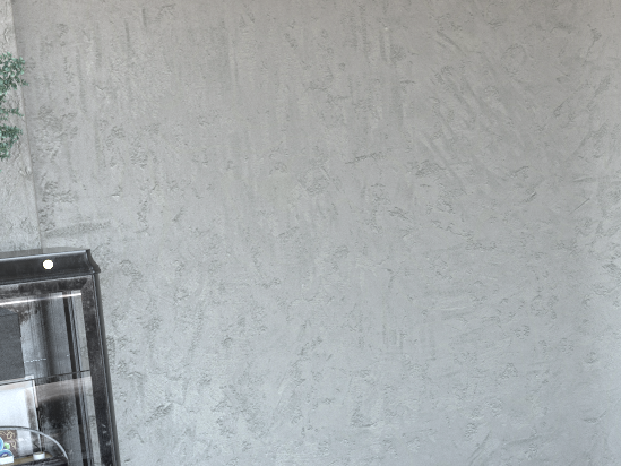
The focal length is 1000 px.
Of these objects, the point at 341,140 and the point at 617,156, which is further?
the point at 617,156

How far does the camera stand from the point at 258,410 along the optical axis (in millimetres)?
3236

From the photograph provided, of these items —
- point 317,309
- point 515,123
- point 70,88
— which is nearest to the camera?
point 70,88

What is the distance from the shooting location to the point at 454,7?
3.55 m

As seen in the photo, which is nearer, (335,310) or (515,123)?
(335,310)

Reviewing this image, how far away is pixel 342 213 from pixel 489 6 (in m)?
0.95

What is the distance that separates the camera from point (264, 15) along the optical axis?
3.24 meters

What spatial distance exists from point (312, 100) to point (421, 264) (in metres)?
0.69

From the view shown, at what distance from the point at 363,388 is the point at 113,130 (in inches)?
46.5

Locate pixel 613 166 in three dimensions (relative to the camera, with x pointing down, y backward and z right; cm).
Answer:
(-26, -391, 120)

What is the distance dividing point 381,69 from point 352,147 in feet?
0.95

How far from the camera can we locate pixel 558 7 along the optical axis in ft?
12.4

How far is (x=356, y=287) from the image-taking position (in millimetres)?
3393

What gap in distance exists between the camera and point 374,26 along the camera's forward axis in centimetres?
341

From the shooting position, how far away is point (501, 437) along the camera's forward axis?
145 inches

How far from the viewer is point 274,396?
326cm

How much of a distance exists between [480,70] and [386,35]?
1.31 feet

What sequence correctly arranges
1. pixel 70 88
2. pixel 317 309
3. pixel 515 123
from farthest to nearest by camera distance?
pixel 515 123 > pixel 317 309 > pixel 70 88

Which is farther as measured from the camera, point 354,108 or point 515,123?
point 515,123

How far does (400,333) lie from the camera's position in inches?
137

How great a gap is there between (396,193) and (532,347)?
2.74 feet

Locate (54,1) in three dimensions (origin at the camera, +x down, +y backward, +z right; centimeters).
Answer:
(-64, -295, -71)

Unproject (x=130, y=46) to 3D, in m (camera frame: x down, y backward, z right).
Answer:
(-0.54, -3.05, -0.52)
